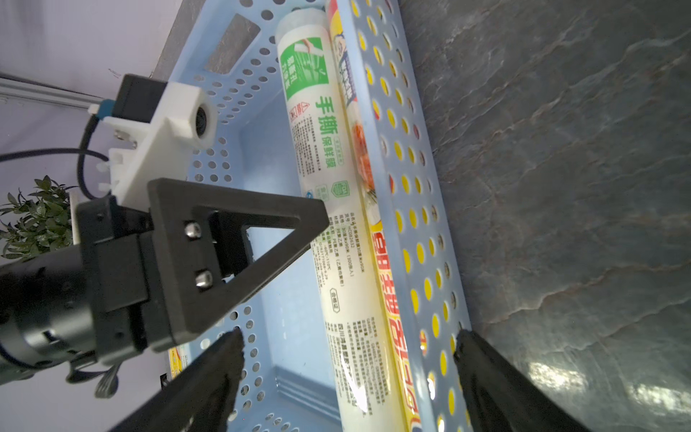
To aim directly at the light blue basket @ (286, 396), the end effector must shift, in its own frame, down.
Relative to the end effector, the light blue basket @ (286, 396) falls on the left.
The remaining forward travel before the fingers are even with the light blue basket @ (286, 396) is 9.1 centimetres.
